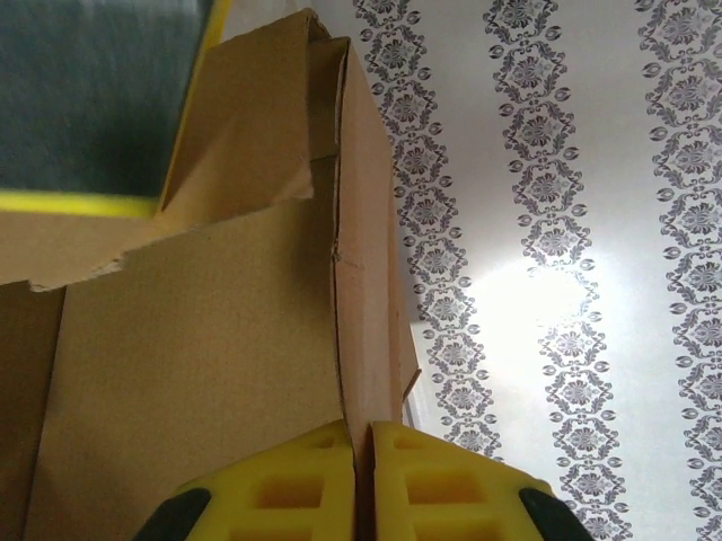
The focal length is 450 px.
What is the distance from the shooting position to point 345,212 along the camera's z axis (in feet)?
0.290

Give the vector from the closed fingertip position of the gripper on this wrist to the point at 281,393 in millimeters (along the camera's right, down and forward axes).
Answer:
(-26, 2, 47)

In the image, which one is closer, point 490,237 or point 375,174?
point 375,174

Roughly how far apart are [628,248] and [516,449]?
0.905ft

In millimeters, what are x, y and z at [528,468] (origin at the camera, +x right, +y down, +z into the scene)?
(209, 242, 551)

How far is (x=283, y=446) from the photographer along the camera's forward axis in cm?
7.8

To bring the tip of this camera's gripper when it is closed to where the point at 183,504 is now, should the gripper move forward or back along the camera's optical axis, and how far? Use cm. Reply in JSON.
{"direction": "back", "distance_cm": 3.3}

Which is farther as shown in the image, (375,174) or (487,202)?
(487,202)

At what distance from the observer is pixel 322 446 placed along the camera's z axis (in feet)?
0.257

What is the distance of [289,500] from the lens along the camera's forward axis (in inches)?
2.82

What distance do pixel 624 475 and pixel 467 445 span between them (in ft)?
0.592

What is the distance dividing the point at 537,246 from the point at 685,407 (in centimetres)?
23.5

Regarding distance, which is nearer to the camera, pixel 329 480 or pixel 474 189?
pixel 329 480

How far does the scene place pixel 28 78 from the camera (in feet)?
0.172

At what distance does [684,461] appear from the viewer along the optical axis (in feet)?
1.597

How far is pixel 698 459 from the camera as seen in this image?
0.481 m

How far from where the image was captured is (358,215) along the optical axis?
3.75 inches

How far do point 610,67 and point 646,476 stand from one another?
1.475ft

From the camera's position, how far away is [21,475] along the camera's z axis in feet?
0.509

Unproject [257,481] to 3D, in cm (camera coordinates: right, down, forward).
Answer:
(-1.6, 3.2, 6.9)

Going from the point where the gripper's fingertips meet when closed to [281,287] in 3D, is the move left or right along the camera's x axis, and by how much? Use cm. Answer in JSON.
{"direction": "left", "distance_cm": 2.7}

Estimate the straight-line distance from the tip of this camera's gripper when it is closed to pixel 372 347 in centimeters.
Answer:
2.0

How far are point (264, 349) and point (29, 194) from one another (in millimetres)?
89

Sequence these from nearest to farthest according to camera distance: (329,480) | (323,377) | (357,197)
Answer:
(329,480)
(357,197)
(323,377)

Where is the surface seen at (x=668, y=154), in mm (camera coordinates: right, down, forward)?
(300, -118, 429)

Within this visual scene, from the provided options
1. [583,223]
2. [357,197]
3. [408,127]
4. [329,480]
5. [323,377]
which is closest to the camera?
[329,480]

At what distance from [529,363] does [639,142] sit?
26.3cm
